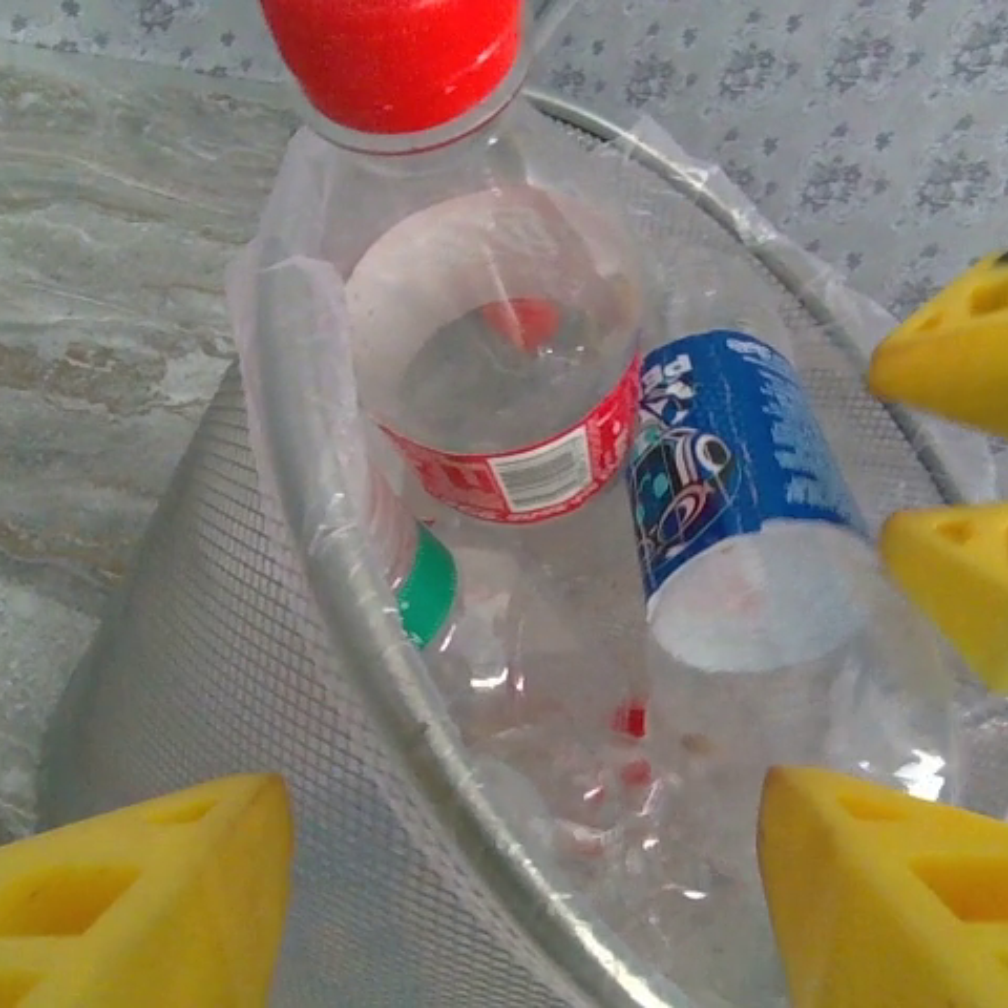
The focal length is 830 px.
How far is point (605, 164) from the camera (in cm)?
25.6
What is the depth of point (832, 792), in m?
0.08
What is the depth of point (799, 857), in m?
0.08
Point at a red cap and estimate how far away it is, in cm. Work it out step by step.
Pixel: (381, 64)
Opposite edges: (290, 67), (511, 67)
Apparent size = 511 − 290 = 221 px
Real size ≈ 2.5 cm
Distance = focal length × real size / apparent size = 830 × 2.5 / 221 = 9.4 cm
